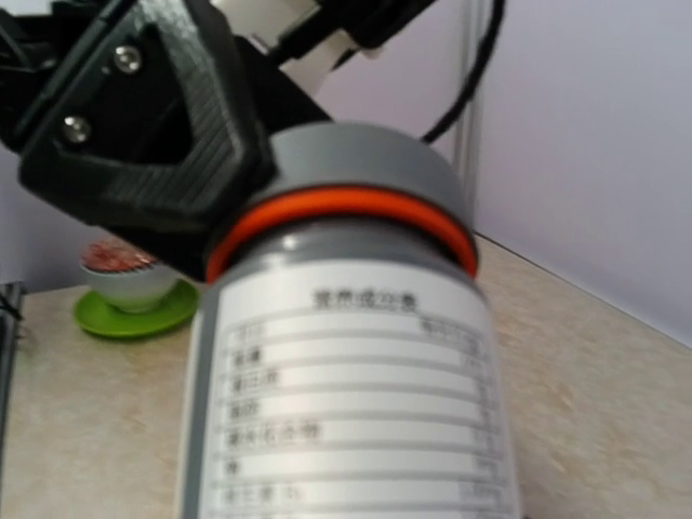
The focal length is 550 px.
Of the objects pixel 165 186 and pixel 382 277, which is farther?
pixel 165 186

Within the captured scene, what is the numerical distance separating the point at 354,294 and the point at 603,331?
64.1cm

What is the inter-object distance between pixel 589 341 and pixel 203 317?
2.006ft

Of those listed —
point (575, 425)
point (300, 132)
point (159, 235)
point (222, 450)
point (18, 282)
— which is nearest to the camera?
point (222, 450)

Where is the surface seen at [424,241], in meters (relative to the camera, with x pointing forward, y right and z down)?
(0.087, 0.013, -0.003)

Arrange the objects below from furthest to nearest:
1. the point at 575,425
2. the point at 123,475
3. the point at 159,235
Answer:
1. the point at 575,425
2. the point at 123,475
3. the point at 159,235

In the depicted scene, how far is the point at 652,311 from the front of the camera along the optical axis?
668 mm

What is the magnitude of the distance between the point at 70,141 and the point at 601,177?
0.73 m

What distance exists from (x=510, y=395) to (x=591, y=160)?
395 mm

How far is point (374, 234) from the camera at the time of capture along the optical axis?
0.258 feet

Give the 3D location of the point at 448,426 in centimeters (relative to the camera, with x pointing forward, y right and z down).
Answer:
(6.2, 1.3, 1.9)

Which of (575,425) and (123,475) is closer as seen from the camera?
(123,475)

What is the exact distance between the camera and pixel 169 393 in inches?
19.71

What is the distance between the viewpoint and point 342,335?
6.6 centimetres

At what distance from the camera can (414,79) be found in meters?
0.89

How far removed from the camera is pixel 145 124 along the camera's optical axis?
0.426ft

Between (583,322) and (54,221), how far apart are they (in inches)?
27.97

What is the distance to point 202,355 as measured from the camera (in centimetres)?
7.6

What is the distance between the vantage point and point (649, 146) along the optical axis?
638 millimetres

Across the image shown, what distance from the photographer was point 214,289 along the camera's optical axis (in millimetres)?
81

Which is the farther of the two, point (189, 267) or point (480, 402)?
point (189, 267)

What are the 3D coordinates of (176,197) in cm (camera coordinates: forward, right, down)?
(9.2, -2.8, -1.1)

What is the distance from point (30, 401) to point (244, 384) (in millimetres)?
509
